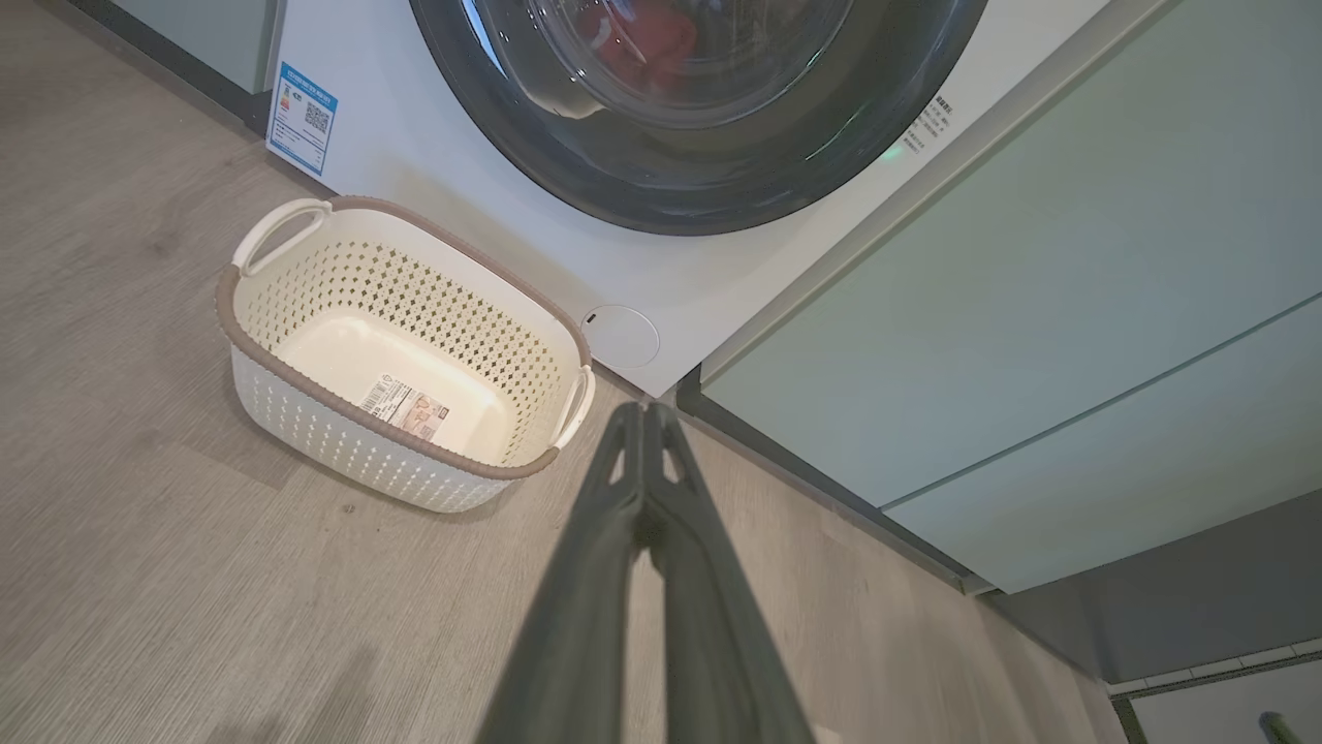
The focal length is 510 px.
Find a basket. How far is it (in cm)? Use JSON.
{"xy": [415, 370], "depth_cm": 59.8}
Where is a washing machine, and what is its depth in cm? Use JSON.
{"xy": [654, 143], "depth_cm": 51.0}
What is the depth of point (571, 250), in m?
0.640
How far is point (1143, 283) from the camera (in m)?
0.547
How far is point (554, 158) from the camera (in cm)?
52.7
